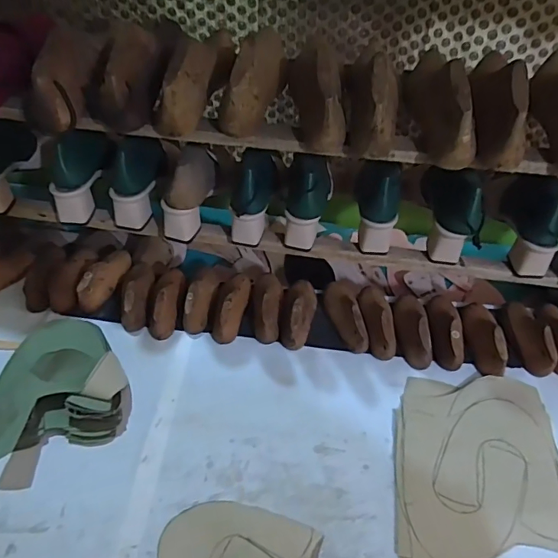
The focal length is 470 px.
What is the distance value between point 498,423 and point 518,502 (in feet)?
0.332

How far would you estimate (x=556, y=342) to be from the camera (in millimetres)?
706

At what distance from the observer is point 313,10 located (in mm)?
805

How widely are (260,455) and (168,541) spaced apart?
14.9 cm

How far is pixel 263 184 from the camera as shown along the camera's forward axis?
71.4cm

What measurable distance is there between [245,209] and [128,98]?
213mm

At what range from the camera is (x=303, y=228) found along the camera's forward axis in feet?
2.339

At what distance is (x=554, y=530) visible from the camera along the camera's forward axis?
577 millimetres

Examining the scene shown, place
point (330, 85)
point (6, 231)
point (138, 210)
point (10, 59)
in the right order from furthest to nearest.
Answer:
point (6, 231) → point (138, 210) → point (10, 59) → point (330, 85)

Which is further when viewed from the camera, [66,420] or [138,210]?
[138,210]

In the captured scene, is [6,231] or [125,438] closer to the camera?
[125,438]

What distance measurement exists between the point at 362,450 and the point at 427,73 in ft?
1.703

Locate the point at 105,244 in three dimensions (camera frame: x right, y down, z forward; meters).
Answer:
(-0.354, -0.069, 0.960)

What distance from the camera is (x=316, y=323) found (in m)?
0.772

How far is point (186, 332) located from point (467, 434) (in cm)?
44.5

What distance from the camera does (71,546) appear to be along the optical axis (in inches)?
22.08

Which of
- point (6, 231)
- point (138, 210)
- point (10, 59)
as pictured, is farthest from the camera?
point (6, 231)

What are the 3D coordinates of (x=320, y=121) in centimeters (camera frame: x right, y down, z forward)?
(4.9, -18.5, 55.1)

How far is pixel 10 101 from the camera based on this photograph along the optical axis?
62.9 cm

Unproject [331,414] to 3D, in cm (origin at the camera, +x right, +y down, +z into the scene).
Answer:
(7.5, 19.3, 66.9)

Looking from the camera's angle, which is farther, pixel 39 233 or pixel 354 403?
pixel 39 233

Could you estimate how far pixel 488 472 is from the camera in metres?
0.616

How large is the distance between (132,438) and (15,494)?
5.95 inches
